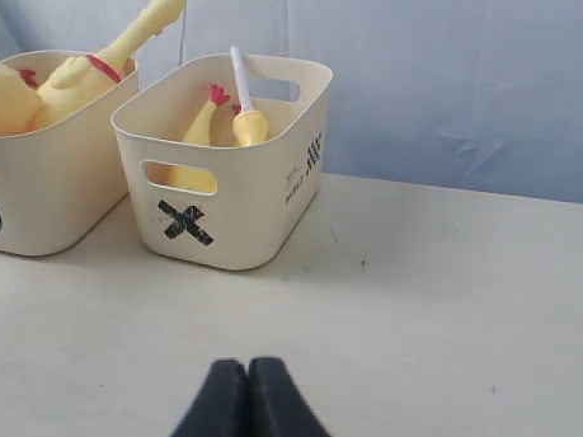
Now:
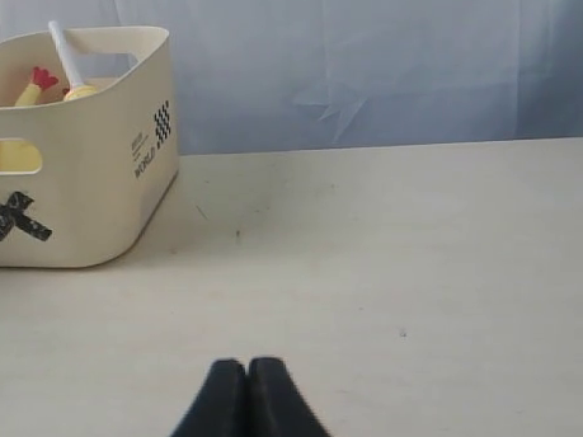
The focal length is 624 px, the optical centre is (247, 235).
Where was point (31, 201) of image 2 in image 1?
[202, 214]
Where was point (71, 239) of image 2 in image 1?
[227, 248]
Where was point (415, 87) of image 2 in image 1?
[558, 137]
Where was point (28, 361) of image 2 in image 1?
[185, 344]
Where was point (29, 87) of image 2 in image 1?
[208, 103]
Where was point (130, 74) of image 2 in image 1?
[295, 123]
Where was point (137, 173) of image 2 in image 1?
[287, 199]
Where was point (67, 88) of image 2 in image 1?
[238, 106]
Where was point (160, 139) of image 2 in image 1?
[309, 166]
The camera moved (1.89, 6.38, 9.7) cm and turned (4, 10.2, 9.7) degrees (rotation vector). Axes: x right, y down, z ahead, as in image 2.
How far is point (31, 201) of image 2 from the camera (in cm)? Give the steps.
Match in image 1: (202, 214)
Lens distortion: small
Corrected for the turn = (202, 214) rotated by (-4, -10.2, -9.7) degrees = (89, 275)
Shift in y = 275 - 201 = 74 px
Pixels from centre = 275 - 235 = 40 px
Depth = (focal length · move down - pixels from centre · move ahead) / shift = (624 · 6.38 - 40 · 9.7) / 74 = (3981.12 - 388) / 74 = 3593.12 / 74 = 48.6 cm
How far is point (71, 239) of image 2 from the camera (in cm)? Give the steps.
Match in image 1: (227, 248)
Lens distortion: small
Corrected for the turn = (227, 248) rotated by (-4, -10.2, -9.7) degrees = (120, 305)
Shift in y = 305 - 239 = 66 px
Pixels from centre = 305 - 235 = 70 px
Depth = (focal length · move down - pixels from centre · move ahead) / shift = (624 · 6.38 - 70 · 9.7) / 66 = (3981.12 - 679) / 66 = 3302.12 / 66 = 50.0 cm
